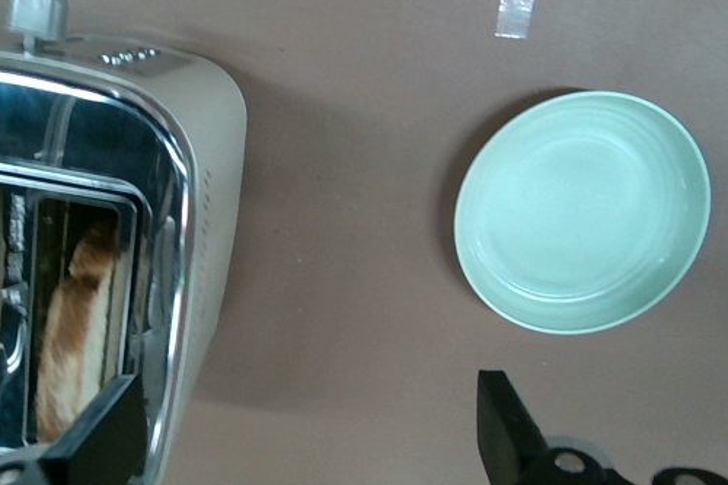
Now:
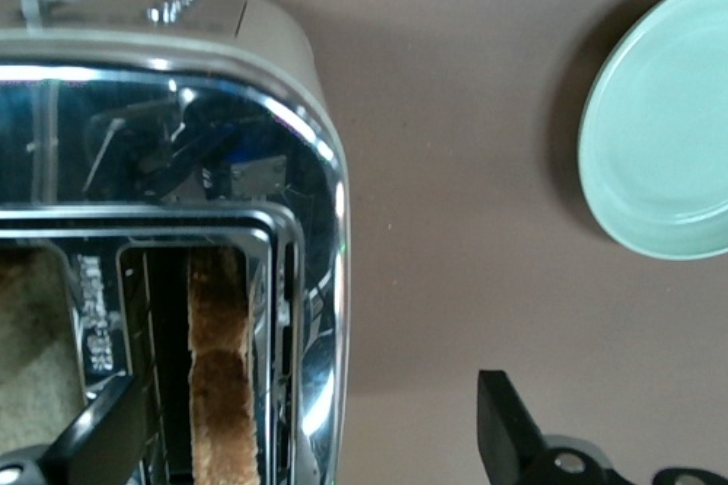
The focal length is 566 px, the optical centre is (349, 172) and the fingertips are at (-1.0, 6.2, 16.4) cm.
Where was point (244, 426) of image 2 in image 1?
[85, 316]
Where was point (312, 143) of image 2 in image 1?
[168, 149]
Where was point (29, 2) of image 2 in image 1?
[29, 39]
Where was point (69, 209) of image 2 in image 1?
[13, 163]
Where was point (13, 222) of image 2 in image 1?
out of view
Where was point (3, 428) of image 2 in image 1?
out of view
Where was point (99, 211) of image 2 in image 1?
[31, 169]
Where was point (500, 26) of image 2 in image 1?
[402, 112]
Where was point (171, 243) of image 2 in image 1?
[73, 200]
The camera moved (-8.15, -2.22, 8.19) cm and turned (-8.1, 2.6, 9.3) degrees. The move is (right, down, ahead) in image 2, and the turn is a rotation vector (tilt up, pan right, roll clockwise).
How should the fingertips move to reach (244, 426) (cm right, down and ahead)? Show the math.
Same point in image 1: (85, 316)
Lens distortion: small
Corrected for the turn = (85, 316) rotated by (8.1, -2.6, -9.3) degrees = (82, 278)
Shift in x = 82 − 244 = -162 px
Pixels from centre = 82 − 349 = -267 px
Depth = (focal length × move right − pixels from centre × move ahead) ÷ shift = (566 × (-8.15) − (-267) × 8.19) ÷ (-162) = (-4612.9 − (-2186.73)) ÷ (-162) = -2426.17 ÷ (-162) = 15.0 cm
Right of the camera = (x − centre x) × depth ÷ focal length = (244 − 349) × 15.0 ÷ 566 = -2.8 cm
Down from the camera = (y − centre y) × depth ÷ focal length = (426 − 172) × 15.0 ÷ 566 = 6.7 cm
From the fingertips = (right, down, depth) − fingertips = (-2.8, 6.7, 15.0) − (-1.0, 6.2, 16.4) = (-1.8, 0.5, -1.4) cm
If I closed now, would that point be between the fingertips? yes
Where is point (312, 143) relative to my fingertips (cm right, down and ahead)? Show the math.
Same point in image 1: (168, 149)
Lens distortion: small
Corrected for the turn = (168, 149) rotated by (8.1, -2.6, -9.3) degrees = (129, 100)
Shift in x = 129 − 312 = -183 px
Pixels from centre = 129 − 349 = -220 px
Depth = (focal length × move right − pixels from centre × move ahead) ÷ shift = (566 × (-8.15) − (-220) × 8.19) ÷ (-183) = (-4612.9 − (-1801.8)) ÷ (-183) = -2811.1 ÷ (-183) = 15.4 cm
Right of the camera = (x − centre x) × depth ÷ focal length = (312 − 349) × 15.4 ÷ 566 = -1.0 cm
Down from the camera = (y − centre y) × depth ÷ focal length = (143 − 172) × 15.4 ÷ 566 = -0.8 cm
From the fingertips = (right, down, depth) − fingertips = (-1.0, -0.8, 15.4) − (-1.0, 6.2, 16.4) = (0.0, -7.0, -1.0) cm
If I closed now, would that point be between the fingertips? no
